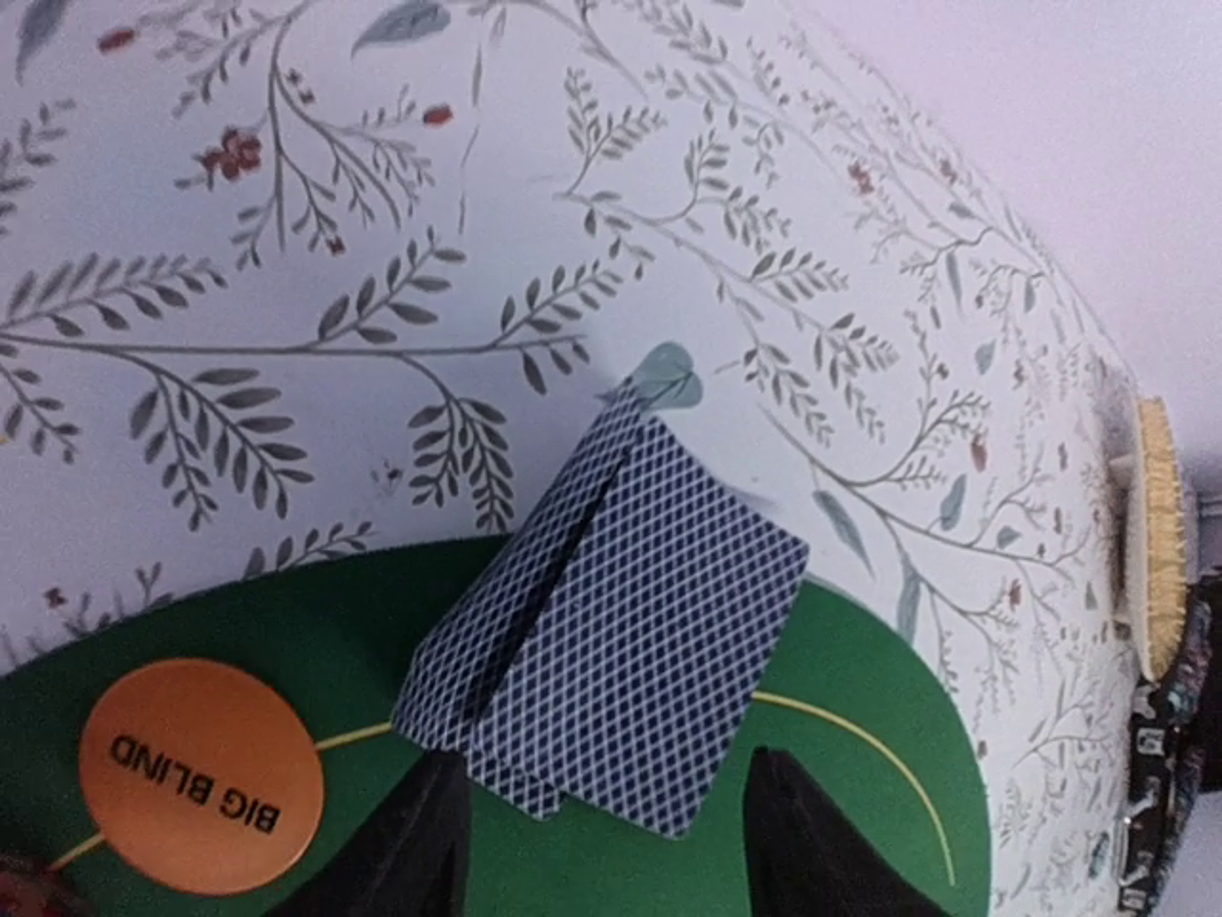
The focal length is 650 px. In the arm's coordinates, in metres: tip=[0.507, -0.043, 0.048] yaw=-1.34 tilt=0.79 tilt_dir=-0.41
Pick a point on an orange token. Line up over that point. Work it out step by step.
Orange token: pixel (201, 768)
Going straight down, the gripper lands at: (532, 736)
Offset right in the picture ≈ -0.064 m
Offset up in the picture ≈ -0.006 m
Picture right, in the arm's axes = (cos(yaw), sin(yaw)) = (cos(-1.34), sin(-1.34)) = (0.229, -0.973)
Picture up, in the arm's axes = (-sin(yaw), cos(yaw)) = (0.973, 0.229)
Move = offset right × picture right + offset up × picture up = -0.064 × (0.229, -0.973) + (-0.006) × (0.973, 0.229) = (-0.020, 0.061) m
Target = tip + move = (0.507, -0.043) + (-0.020, 0.061) = (0.487, 0.018) m
Distance to move = √((-0.020)² + 0.061²) = 0.064 m
Already lined up (within 0.02 m)? 0.064 ≥ 0.02, so no
